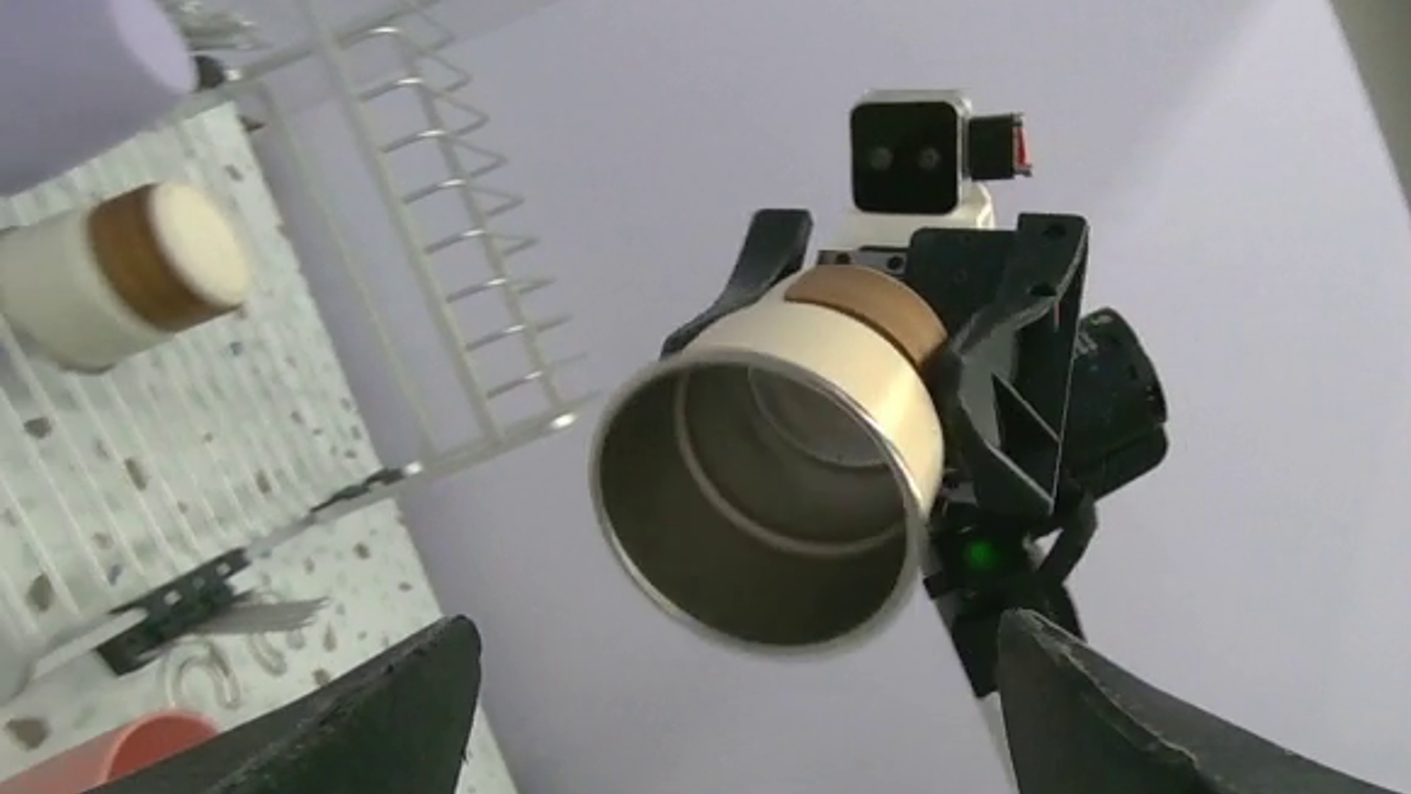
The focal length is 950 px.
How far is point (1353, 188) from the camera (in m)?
0.826
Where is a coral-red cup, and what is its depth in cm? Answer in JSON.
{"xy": [149, 739], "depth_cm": 36.1}
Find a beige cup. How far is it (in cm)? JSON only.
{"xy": [110, 278], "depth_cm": 44.7}
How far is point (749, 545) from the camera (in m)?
0.240
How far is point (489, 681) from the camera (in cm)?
89.1
